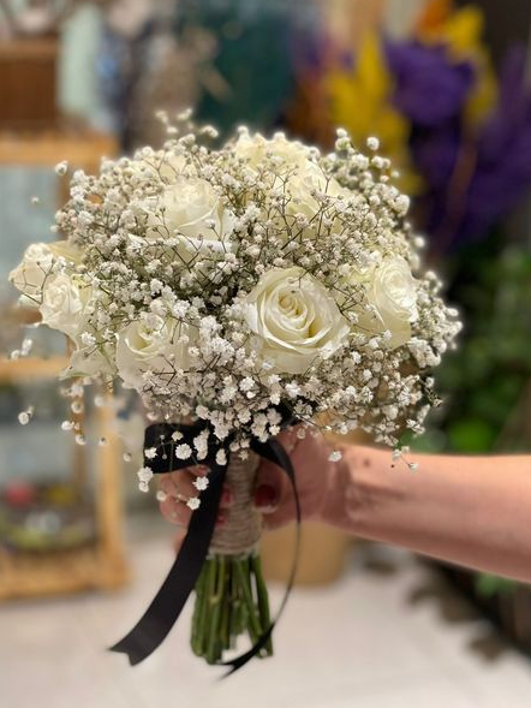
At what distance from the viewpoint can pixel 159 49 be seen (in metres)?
2.77

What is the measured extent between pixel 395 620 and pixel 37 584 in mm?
940

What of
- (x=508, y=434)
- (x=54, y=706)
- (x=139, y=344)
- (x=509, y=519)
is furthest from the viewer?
(x=508, y=434)

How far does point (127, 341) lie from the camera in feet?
3.58

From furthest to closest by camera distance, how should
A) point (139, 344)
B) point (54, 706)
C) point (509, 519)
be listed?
point (54, 706), point (509, 519), point (139, 344)

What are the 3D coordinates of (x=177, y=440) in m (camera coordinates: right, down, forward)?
(-0.11, 0.11, 1.26)

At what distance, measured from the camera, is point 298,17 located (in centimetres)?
301

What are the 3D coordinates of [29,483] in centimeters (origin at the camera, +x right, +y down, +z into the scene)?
(-66, 36, 284)

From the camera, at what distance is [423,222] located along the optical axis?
2.74 metres

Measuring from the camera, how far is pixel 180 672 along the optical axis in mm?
2389

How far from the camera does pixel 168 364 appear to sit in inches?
43.4

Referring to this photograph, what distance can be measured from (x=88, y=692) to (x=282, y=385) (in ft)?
4.80

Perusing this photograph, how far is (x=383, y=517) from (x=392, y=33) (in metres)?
2.22

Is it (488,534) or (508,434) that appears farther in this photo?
(508,434)

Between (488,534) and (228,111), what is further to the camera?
(228,111)

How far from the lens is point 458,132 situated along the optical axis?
107 inches

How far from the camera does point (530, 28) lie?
2.94 meters

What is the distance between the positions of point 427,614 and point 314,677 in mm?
428

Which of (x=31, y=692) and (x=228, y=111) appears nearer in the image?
(x=31, y=692)

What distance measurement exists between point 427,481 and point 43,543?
1.59 metres

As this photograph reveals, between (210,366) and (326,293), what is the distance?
15cm

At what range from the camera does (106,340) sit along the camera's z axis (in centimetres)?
112

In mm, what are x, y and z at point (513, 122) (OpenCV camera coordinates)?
(648, -605, 2667)
